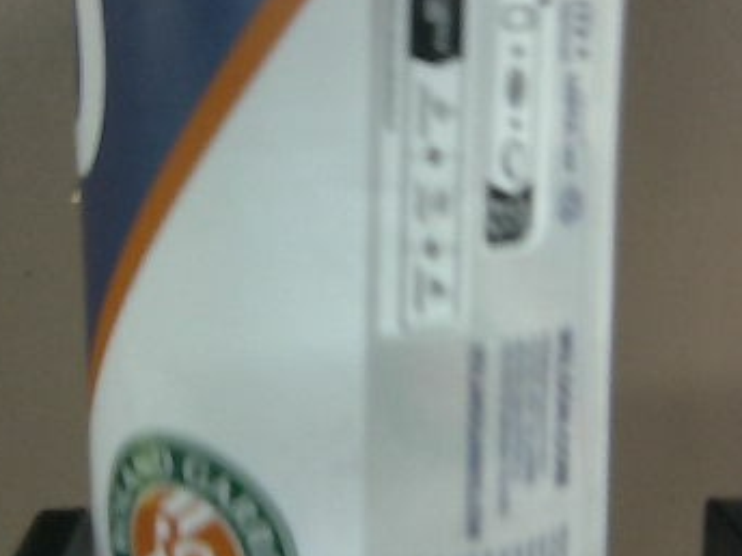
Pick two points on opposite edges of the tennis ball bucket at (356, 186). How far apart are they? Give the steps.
Real span ≈ 6.6 cm
Opposite edges: (78, 163), (615, 163)
Span in the image = 615 - 78 = 537 px
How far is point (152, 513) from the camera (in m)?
0.12
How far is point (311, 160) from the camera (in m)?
0.10
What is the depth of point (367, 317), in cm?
10.7
